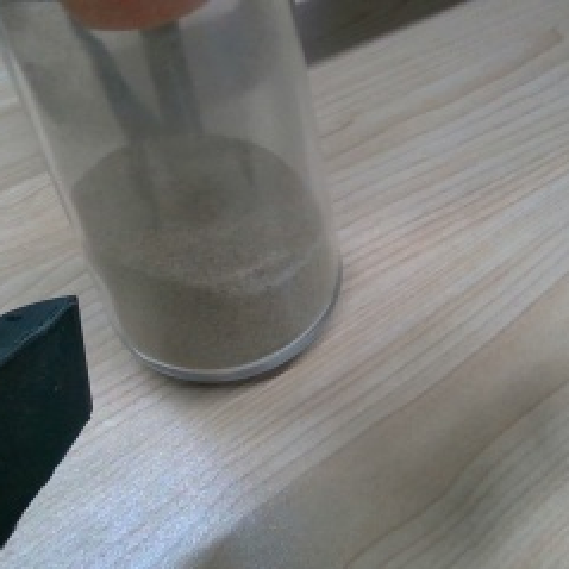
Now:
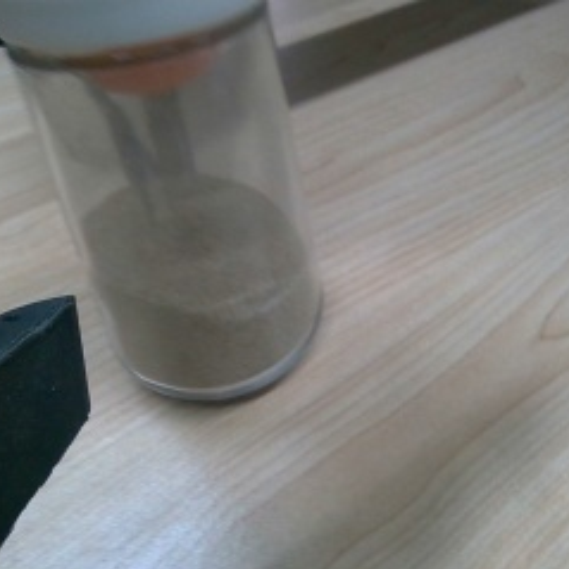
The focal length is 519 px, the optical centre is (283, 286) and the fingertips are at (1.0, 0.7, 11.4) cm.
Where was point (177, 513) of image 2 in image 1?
[182, 504]
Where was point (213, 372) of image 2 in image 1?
[220, 351]
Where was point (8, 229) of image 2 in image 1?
[9, 198]
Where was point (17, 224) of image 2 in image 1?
[18, 193]
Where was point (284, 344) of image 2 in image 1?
[299, 320]
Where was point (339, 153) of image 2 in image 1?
[359, 114]
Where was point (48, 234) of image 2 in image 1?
[49, 203]
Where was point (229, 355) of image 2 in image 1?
[238, 333]
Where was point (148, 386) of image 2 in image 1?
[152, 367]
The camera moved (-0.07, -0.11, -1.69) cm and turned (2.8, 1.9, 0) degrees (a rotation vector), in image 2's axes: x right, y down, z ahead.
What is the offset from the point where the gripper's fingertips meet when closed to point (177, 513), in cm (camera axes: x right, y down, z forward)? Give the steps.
In image 1: (182, 504)
Lens distortion: small
Corrected for the turn = (182, 504) rotated by (-2.8, -1.9, 0) degrees = (162, 536)
Parallax in y = 536 - 513 = 23 px
Pixels from centre = 536 - 286 = 250 px
Depth = (focal length × move down - pixels from centre × move ahead) / parallax = (519 × (-0.11) - 250 × (-1.69)) / 23 = (-57.09 - (-422.5)) / 23 = 365.41 / 23 = 15.9 cm
Right of the camera = (x - centre x) × depth / focal length = (177 - 283) × 15.9 / 519 = -3.2 cm
Down from the camera = (y - centre y) × depth / focal length = (513 - 286) × 15.9 / 519 = 7.0 cm
Offset = (right, down, depth) - fingertips = (-3.2, 7.0, 15.9) - (1.0, 0.7, 11.4) = (-4.2, 6.3, 4.5) cm
Between the fingers? no
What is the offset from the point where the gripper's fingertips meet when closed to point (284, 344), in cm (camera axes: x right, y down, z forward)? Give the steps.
In image 1: (299, 320)
Lens distortion: small
Corrected for the turn = (299, 320) rotated by (-2.8, -1.9, 0) degrees = (282, 346)
Parallax in x = 282 - 284 = -2 px, too small to triangulate
Depth by eye ≈ 19.2 cm
Right of the camera = (x - centre x) × depth / focal length = (284 - 283) × 19.2 / 519 = 0.0 cm
Down from the camera = (y - centre y) × depth / focal length = (344 - 286) × 19.2 / 519 = 2.1 cm
Offset = (right, down, depth) - fingertips = (0.0, 2.1, 19.2) - (1.0, 0.7, 11.4) = (-1.0, 1.4, 7.8) cm
Between the fingers? no
